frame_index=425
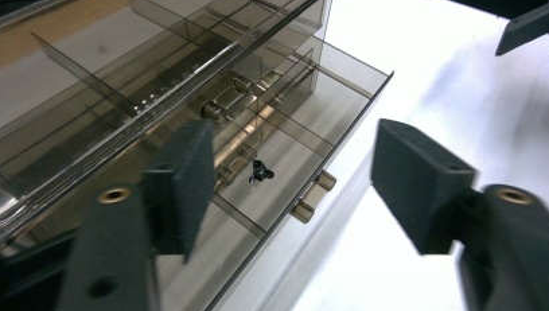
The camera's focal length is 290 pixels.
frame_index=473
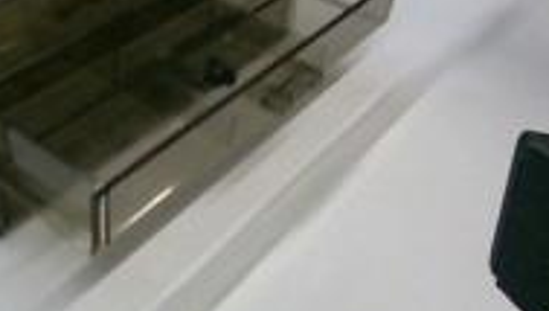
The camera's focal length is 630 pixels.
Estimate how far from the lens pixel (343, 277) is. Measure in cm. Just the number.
26.5
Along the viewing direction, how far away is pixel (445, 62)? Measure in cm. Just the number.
41.0
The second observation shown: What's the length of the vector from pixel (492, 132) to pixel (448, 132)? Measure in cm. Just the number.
2.3
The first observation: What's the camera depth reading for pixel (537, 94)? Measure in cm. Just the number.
29.7
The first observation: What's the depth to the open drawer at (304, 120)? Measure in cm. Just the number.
27.1
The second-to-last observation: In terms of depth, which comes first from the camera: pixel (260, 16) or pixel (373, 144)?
pixel (260, 16)
